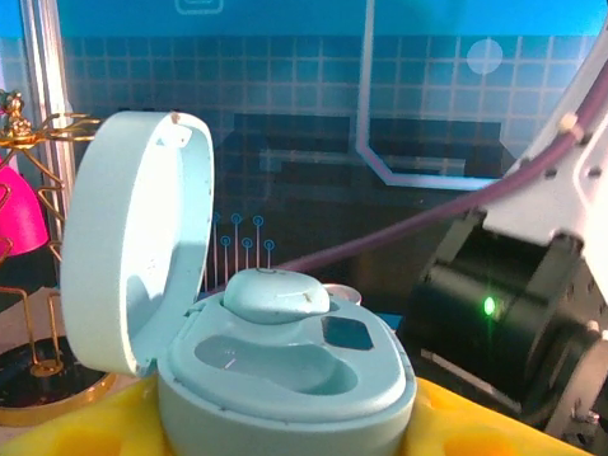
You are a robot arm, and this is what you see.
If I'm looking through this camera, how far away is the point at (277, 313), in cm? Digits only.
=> 8.6
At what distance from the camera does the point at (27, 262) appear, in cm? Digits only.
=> 79.0
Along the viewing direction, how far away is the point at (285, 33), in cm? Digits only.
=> 69.7
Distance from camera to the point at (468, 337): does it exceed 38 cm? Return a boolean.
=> false
